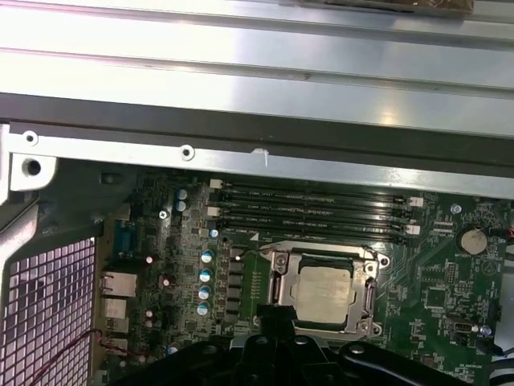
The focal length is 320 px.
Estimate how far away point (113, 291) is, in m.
0.226
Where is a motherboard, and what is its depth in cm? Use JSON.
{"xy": [393, 268], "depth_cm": 25.4}
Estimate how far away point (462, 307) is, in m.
0.255
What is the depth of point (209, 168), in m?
0.101
